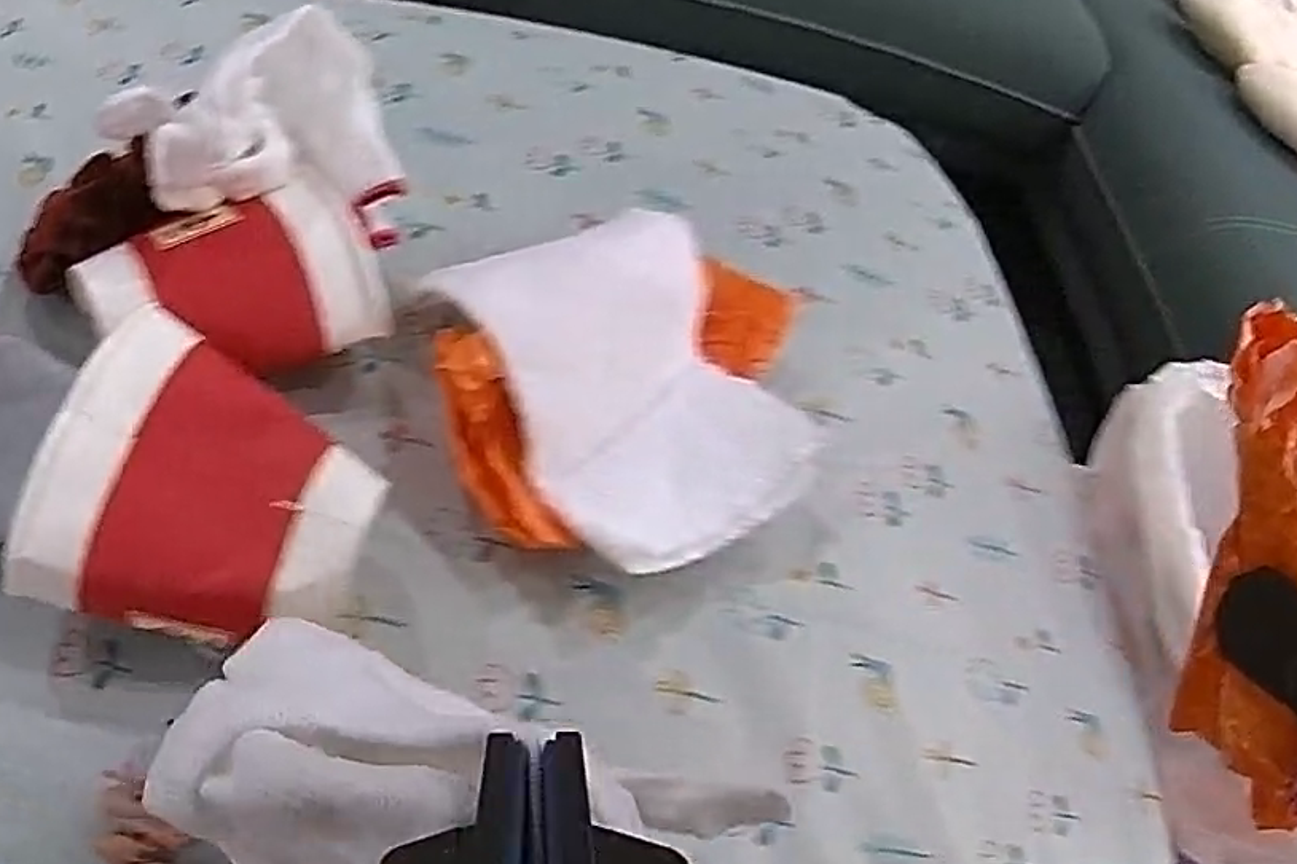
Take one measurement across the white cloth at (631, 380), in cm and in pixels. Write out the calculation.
Physical span: about 11.5 cm
Edges: (553, 241), (724, 545)
Span in the image = sqrt((724 - 553)^2 + (545 - 241)^2) = 349 px
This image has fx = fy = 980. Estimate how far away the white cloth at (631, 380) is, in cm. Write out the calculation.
Distance = focal length * physical span / span in the image = 980 * 11.5 / 349 = 32.3 cm
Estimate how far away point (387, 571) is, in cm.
28.8
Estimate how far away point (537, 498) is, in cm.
29.5
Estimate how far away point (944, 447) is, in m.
0.373
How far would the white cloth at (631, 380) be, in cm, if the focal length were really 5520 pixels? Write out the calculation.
Distance = focal length * physical span / span in the image = 5520 * 11.5 / 349 = 181.9 cm
